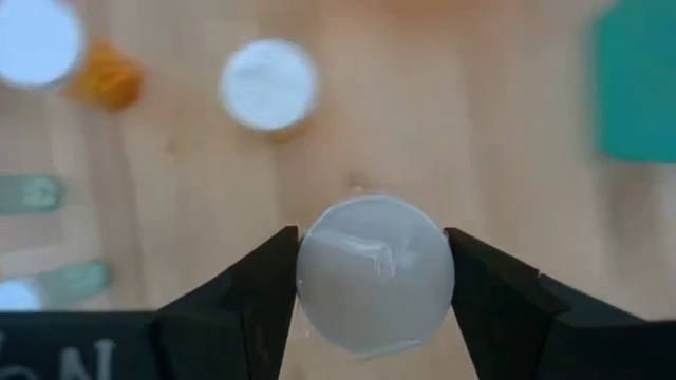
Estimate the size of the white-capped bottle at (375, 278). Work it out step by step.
True size ≈ 4.3 cm
Edges: (375, 195), (375, 355)
Size in pixels = 355 − 195 = 160 px
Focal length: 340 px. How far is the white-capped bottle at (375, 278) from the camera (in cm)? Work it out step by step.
Depth = focal length × true size / size in pixels = 340 × 4.3 / 160 = 9.1 cm
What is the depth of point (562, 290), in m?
0.067
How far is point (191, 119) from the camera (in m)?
0.224
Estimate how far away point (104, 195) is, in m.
0.219
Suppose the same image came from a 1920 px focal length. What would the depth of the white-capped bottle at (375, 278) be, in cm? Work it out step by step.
Depth = focal length × true size / size in pixels = 1920 × 4.3 / 160 = 51.6 cm
